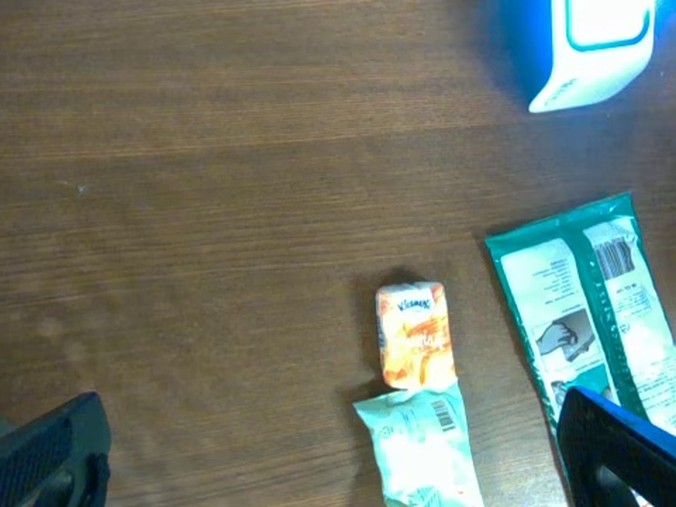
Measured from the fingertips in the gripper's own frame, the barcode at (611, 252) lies 235 mm right, 97 mm down and 279 mm forward.
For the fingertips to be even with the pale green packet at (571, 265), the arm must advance 267 mm.
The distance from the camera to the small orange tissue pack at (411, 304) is 348 mm.
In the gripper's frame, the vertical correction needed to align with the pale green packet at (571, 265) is 104 mm down.
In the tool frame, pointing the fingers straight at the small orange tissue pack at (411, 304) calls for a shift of 57 mm right and 115 mm down.
